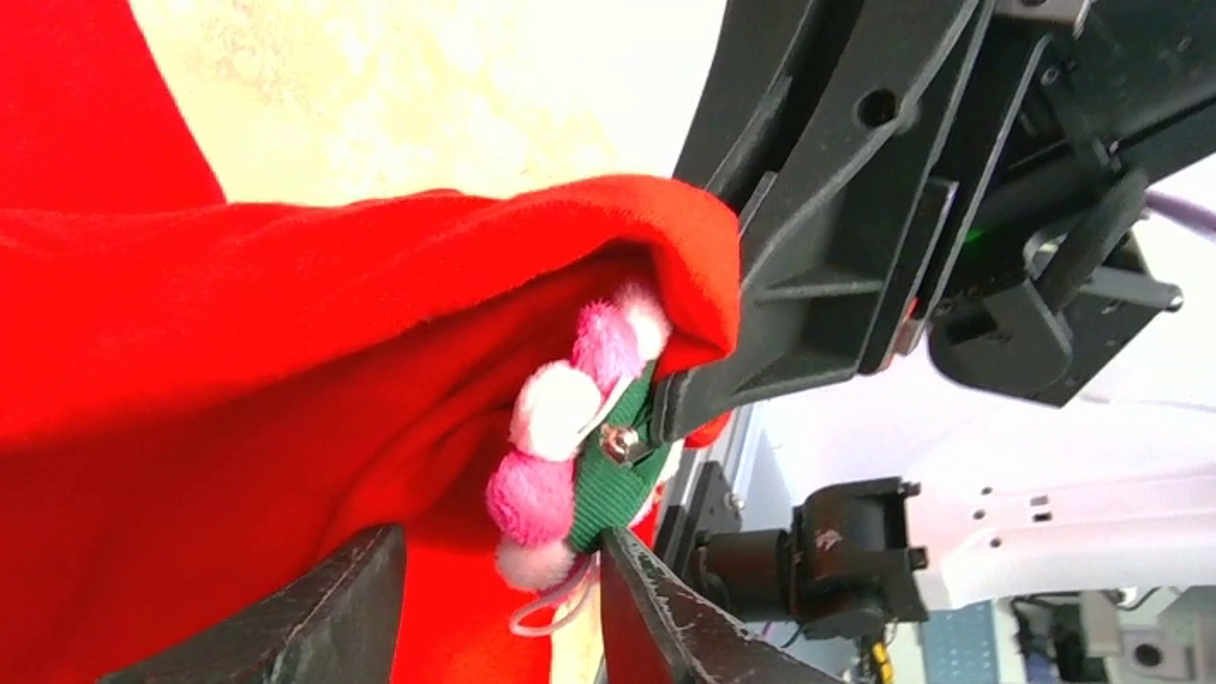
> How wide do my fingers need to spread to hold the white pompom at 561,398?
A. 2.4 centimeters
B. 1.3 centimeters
B
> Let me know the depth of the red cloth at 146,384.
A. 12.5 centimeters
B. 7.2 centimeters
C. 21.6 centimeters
A
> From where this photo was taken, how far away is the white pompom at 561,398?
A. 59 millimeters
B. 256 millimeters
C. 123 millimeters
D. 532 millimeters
C
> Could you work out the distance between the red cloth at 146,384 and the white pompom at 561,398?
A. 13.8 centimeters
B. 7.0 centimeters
B
